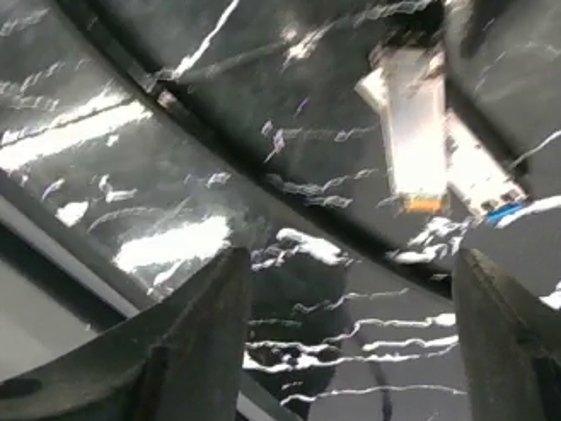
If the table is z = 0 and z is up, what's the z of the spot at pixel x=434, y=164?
1.7 centimetres
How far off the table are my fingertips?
4.4 centimetres
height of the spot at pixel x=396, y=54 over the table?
1.6 centimetres
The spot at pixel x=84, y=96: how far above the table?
0.0 centimetres
